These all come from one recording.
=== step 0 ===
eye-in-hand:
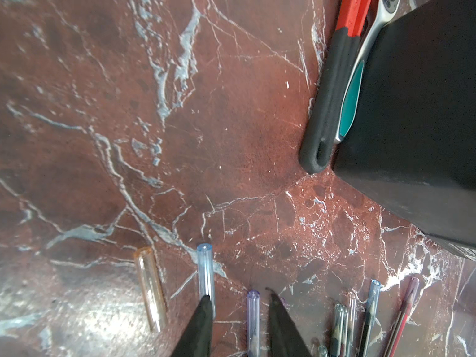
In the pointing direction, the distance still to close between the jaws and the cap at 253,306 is 4 cm.
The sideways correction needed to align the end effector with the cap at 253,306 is 1 cm right.
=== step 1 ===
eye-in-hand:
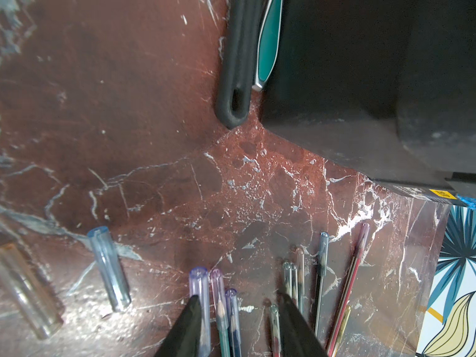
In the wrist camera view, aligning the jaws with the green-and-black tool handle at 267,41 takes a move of 2 cm right and 11 cm up.
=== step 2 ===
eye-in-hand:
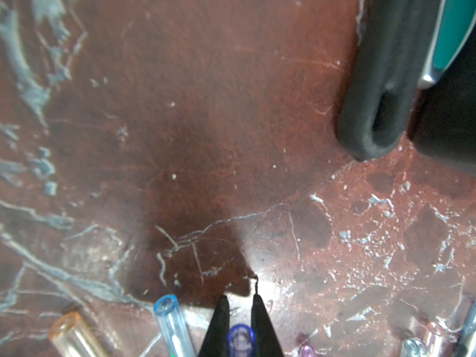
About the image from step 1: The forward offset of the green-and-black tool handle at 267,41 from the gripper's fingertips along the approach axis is 12 cm.
